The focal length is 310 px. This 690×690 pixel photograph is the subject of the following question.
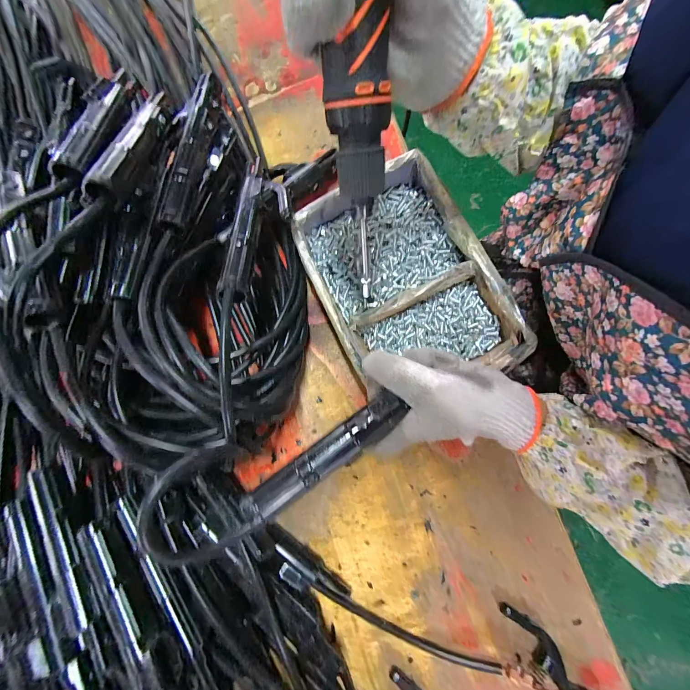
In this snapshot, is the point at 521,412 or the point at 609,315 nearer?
the point at 609,315

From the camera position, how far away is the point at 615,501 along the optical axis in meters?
0.24

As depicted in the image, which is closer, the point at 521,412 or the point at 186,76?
the point at 521,412

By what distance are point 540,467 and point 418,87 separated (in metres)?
0.29

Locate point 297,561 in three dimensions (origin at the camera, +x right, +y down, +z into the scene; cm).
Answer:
(-5.0, 23.0, 33.2)

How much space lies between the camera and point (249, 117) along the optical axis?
44.0 cm

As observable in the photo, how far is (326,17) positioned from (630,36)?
21.5 cm

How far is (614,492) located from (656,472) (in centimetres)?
3.4

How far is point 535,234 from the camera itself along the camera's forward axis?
31.9 centimetres

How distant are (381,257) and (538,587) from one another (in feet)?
1.28

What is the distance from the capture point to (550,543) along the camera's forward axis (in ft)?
1.08

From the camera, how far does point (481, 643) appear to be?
0.32 m

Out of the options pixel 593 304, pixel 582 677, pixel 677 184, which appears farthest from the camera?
pixel 582 677

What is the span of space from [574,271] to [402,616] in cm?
37.7

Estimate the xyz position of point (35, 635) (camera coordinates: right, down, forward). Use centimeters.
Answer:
(-26.2, 24.6, 26.4)

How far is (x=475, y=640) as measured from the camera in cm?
32.3

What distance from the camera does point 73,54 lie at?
45.6cm

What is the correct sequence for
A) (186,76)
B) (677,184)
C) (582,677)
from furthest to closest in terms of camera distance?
1. (186,76)
2. (582,677)
3. (677,184)

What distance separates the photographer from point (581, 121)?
242mm

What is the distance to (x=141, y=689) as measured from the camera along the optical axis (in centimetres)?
24.1

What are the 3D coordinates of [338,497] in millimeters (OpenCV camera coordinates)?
(-8, 176, 361)

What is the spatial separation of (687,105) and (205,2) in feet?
2.08
